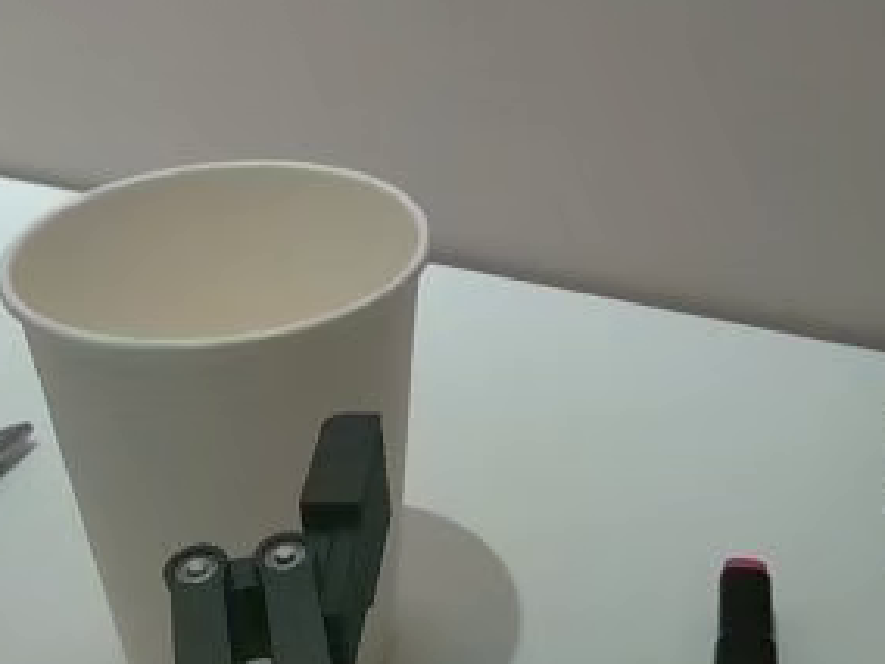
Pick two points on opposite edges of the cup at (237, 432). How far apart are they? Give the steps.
Real size ≈ 6.9 cm
Opposite edges: (67, 469), (405, 396)
Size in pixels = √((405 − 67)² + (469 − 396)²) = 346 px
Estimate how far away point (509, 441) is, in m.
0.391
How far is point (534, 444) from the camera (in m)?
0.389
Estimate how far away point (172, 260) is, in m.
0.289
